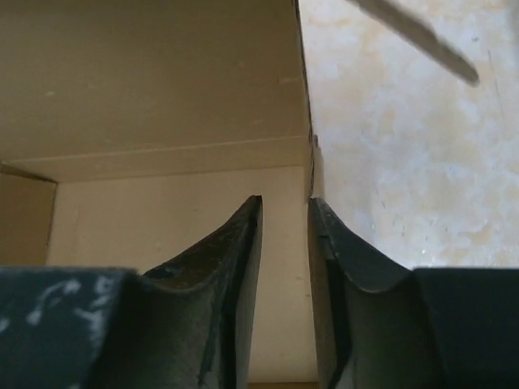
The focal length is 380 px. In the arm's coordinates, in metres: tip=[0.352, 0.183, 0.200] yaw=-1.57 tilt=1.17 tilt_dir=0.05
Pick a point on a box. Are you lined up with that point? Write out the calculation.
Box: at (146, 101)
Spot straight below the gripper: (310, 245)
Gap right in the picture ≈ -0.075 m
Gap up in the picture ≈ 0.062 m
Picture right, in the arm's axes = (cos(yaw), sin(yaw)) = (cos(-1.57), sin(-1.57)) = (0.001, -1.000)
Picture up, in the arm's axes = (-sin(yaw), cos(yaw)) = (1.000, 0.001)
Move = gap right · picture right + gap up · picture up = -0.075 · (0.001, -1.000) + 0.062 · (1.000, 0.001) = (0.062, 0.075) m
Goal = tip + move = (0.352, 0.183) + (0.062, 0.075) = (0.414, 0.258) m
Length of the move = √(0.062² + 0.075²) = 0.097 m
Lined up (within 0.02 m)? 0.097 ≥ 0.02, so no
